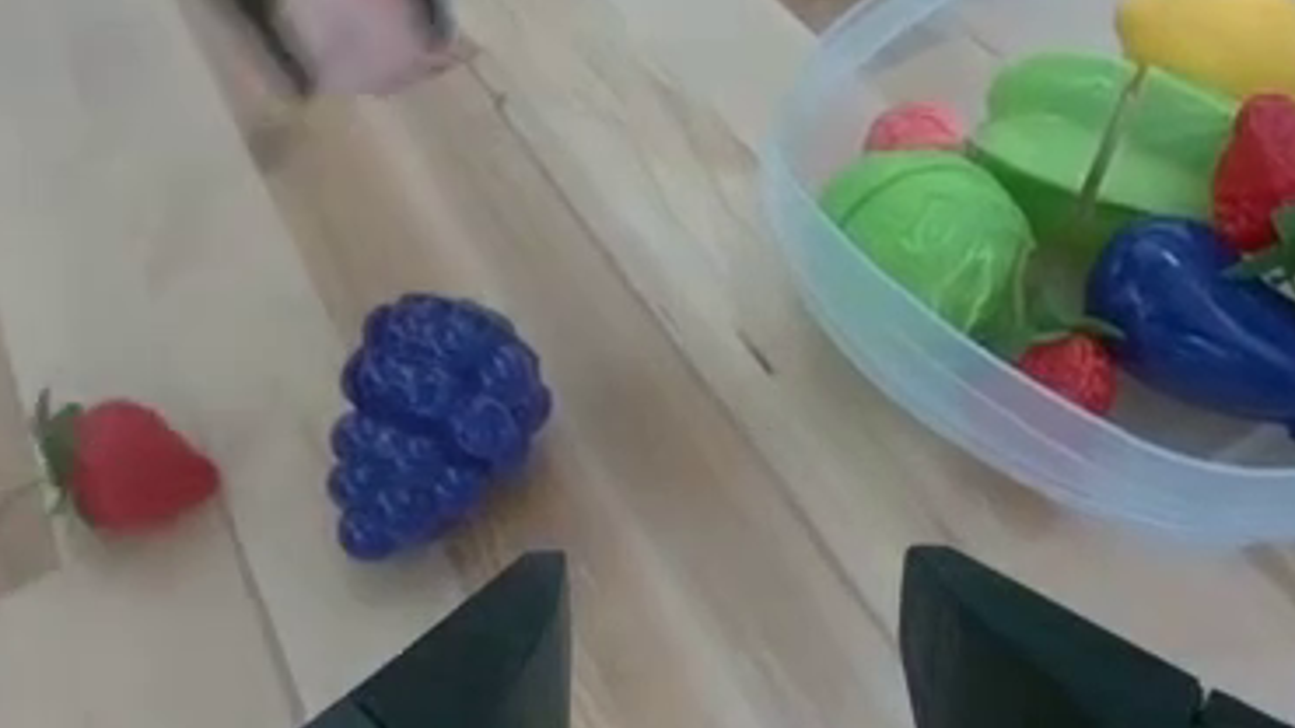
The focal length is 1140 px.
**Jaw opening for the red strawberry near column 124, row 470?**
~37 mm

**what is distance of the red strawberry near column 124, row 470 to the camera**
~275 mm

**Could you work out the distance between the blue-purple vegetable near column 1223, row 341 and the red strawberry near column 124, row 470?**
~254 mm

